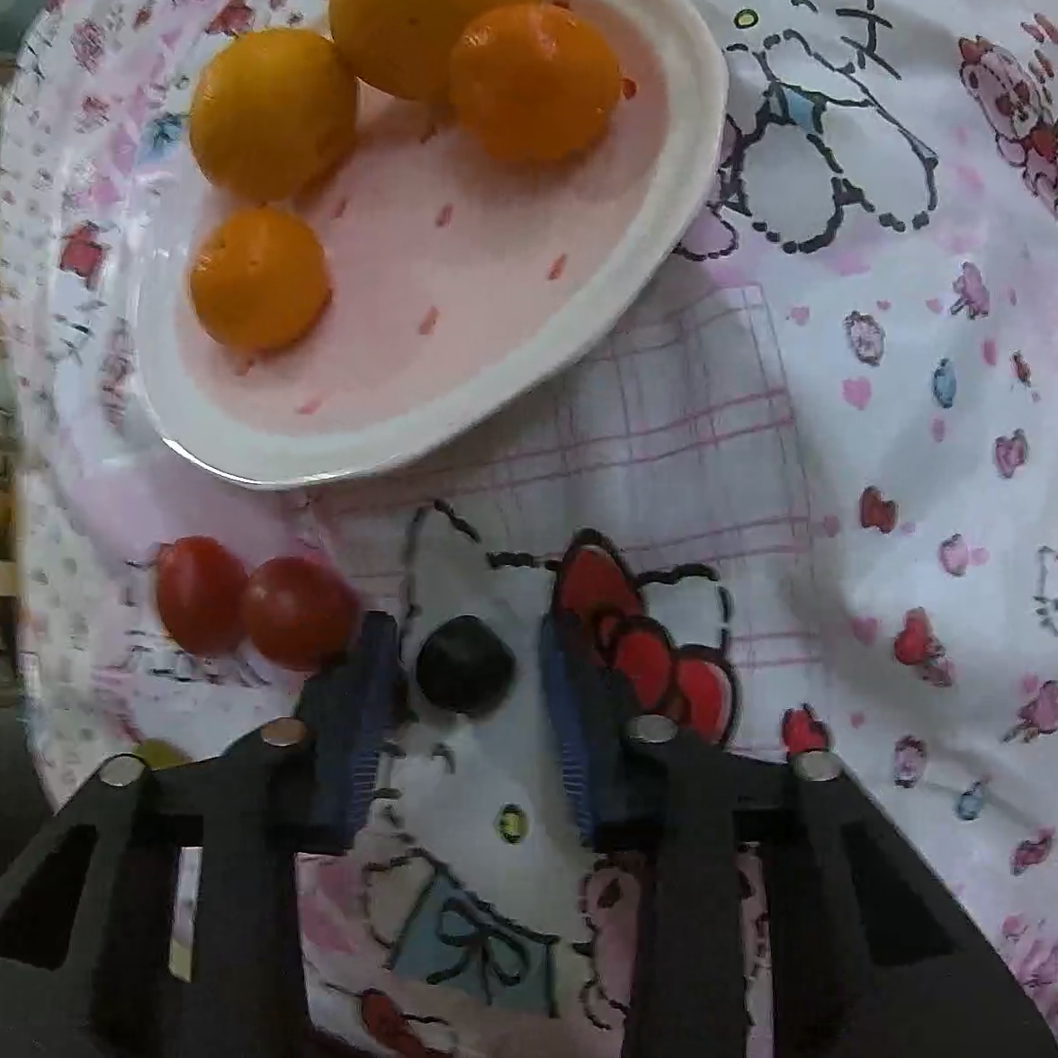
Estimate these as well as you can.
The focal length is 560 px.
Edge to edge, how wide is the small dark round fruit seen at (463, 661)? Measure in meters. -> 0.022
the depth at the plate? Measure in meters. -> 0.135
